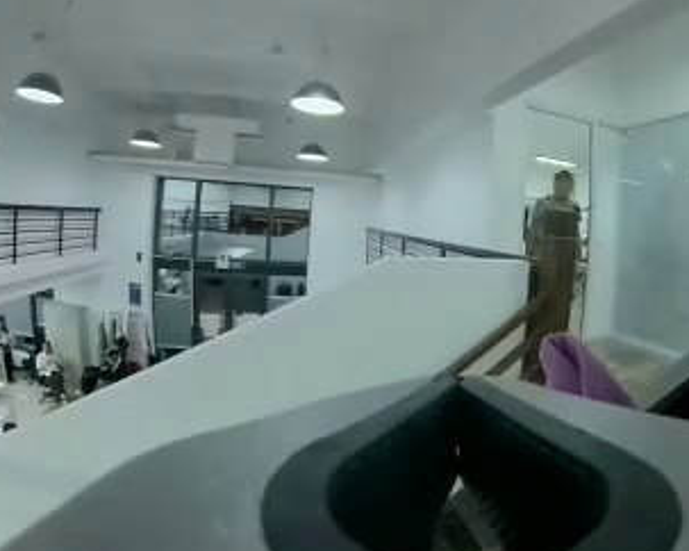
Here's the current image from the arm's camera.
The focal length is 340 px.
Prompt: Quick one: depth of point (592, 171)?
(A) 262 cm
(B) 128 cm
Response: (A) 262 cm

Prompt: Give me the direct distance from point (274, 33) to point (226, 119).
(A) 104 cm
(B) 566 cm
(C) 322 cm
(D) 183 cm
Response: (D) 183 cm

Prompt: Compare point (553, 133) with point (274, 33): which one is closer to the camera?
(A) point (553, 133)
(B) point (274, 33)
Response: (A) point (553, 133)

Prompt: From this vantage point, how far off is point (226, 119)?
(A) 240 cm
(B) 112 cm
(C) 512 cm
(D) 52 cm
Response: (C) 512 cm

Prompt: Is it the case that point (139, 306) lies farther from the camera than point (608, 297)?
(A) No
(B) Yes
Response: (B) Yes

